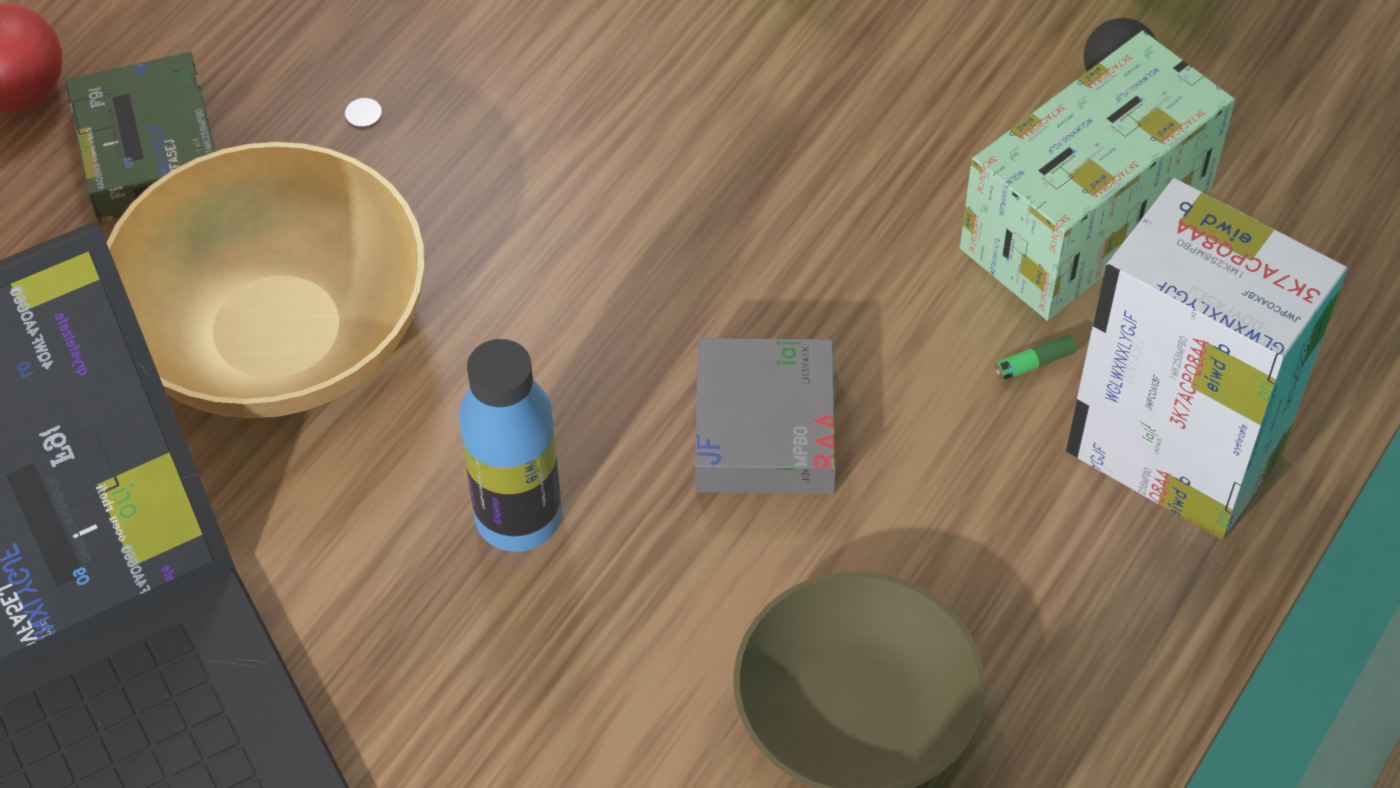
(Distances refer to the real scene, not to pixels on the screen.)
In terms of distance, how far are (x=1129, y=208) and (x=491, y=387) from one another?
372 millimetres

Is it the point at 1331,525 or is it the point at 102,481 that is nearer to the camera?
the point at 102,481

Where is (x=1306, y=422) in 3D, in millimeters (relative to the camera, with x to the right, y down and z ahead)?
(316, 15, 1295)

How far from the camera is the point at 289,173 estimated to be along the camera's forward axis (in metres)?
1.342

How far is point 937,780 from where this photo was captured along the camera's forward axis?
46.58 inches

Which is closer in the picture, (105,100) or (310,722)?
(310,722)

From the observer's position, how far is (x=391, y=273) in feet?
4.349

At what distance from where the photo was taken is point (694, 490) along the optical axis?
4.179 ft

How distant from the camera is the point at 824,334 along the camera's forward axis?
1.328m

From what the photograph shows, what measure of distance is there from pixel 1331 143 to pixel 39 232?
721 mm

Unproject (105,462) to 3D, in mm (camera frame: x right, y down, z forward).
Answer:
(-280, 32, 1173)

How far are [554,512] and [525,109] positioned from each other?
0.280 m

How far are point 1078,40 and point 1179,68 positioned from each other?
4.96 inches

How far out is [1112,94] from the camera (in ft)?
4.318

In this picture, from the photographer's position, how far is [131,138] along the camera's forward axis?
137.3 centimetres

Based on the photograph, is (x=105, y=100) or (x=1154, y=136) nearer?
(x=1154, y=136)

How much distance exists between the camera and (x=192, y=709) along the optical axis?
119.2 centimetres

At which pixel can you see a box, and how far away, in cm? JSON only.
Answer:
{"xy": [1200, 355], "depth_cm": 115.6}
